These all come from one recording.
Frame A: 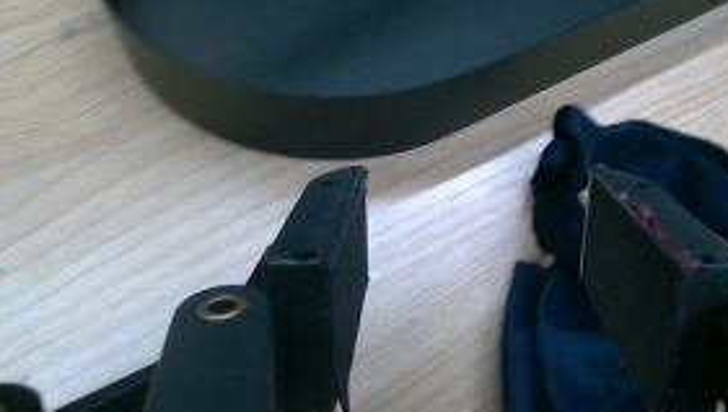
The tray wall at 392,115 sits 0.157 m from the camera.
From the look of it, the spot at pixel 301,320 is 0.076 m from the camera.
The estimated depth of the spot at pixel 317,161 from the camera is 0.173 m.
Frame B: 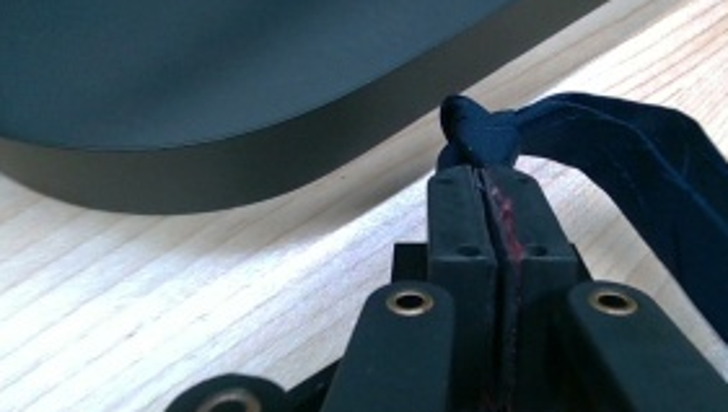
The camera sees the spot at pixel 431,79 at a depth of 0.136 m.
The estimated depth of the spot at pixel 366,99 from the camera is 0.126 m.
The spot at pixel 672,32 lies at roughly 0.165 m from the camera.
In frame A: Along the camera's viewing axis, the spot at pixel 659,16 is 0.189 m out.
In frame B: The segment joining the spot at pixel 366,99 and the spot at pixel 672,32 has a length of 0.108 m.
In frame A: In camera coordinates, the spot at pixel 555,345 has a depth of 0.120 m.
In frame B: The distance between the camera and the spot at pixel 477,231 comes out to 0.084 m.
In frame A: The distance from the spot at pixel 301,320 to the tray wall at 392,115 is 0.092 m.
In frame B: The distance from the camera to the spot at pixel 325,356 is 0.126 m.
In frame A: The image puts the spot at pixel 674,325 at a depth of 0.069 m.
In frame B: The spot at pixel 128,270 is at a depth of 0.136 m.
